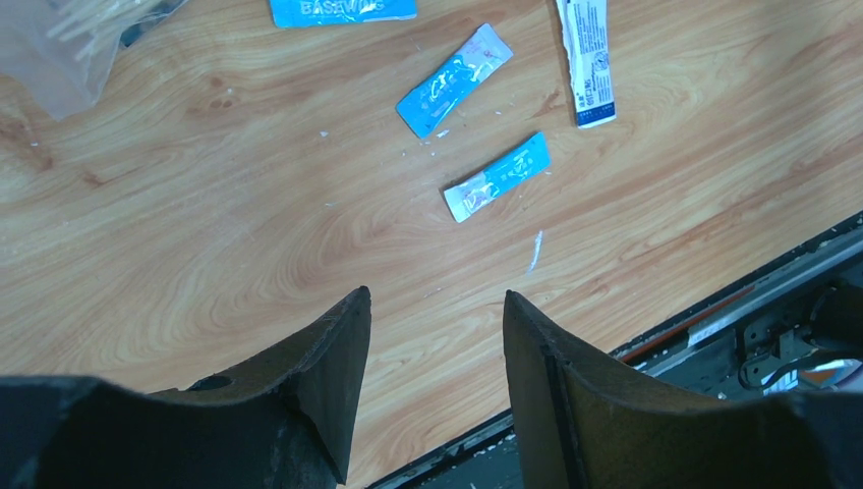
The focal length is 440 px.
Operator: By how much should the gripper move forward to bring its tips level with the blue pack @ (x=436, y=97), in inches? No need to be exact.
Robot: About 6 inches
